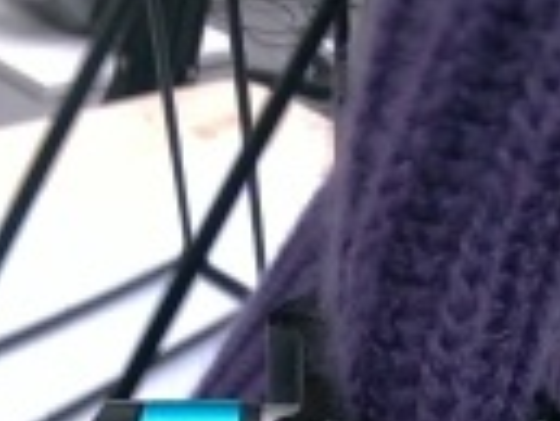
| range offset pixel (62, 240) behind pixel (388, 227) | 23.9 cm |
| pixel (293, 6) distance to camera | 309.1 cm |
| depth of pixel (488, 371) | 8.2 cm |
